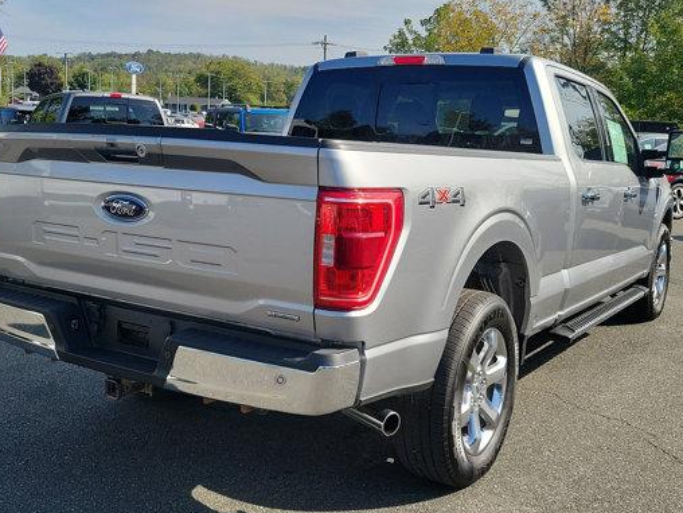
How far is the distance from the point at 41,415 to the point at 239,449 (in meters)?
1.19

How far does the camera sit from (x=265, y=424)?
171 inches

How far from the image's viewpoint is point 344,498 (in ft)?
11.6

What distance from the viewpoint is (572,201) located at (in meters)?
4.49

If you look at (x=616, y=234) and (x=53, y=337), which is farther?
(x=616, y=234)

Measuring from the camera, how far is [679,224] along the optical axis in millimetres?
15288

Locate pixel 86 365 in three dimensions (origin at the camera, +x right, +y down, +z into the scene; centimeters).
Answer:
(-106, 45, 323)

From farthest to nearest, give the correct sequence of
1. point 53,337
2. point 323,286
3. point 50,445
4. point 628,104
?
point 628,104
point 50,445
point 53,337
point 323,286

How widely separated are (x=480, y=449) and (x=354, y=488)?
24.7 inches

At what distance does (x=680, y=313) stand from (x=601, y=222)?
3.05 m

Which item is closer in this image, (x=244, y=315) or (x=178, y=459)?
(x=244, y=315)

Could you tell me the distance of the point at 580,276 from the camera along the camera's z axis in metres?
4.85

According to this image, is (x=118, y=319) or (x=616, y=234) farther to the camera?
(x=616, y=234)

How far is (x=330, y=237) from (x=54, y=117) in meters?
12.5

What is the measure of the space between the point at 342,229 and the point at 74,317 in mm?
1351

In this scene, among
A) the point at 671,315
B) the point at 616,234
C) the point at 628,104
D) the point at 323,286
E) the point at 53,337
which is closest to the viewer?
the point at 323,286

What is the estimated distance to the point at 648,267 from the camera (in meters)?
6.55

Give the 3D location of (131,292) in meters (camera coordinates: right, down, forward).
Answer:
(-0.87, 0.15, 3.24)

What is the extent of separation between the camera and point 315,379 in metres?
2.71

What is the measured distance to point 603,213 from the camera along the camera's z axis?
507 centimetres

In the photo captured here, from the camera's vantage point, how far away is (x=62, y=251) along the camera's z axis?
3395mm

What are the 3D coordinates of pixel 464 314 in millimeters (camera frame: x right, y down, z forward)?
(532, 250, 3411)

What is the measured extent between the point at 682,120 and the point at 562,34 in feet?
25.4
